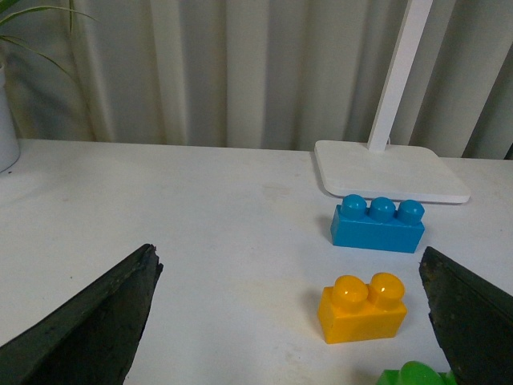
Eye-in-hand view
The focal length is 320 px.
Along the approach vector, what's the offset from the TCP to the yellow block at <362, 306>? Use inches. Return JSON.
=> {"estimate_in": 3.8}
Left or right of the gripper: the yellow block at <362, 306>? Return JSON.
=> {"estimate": "right"}
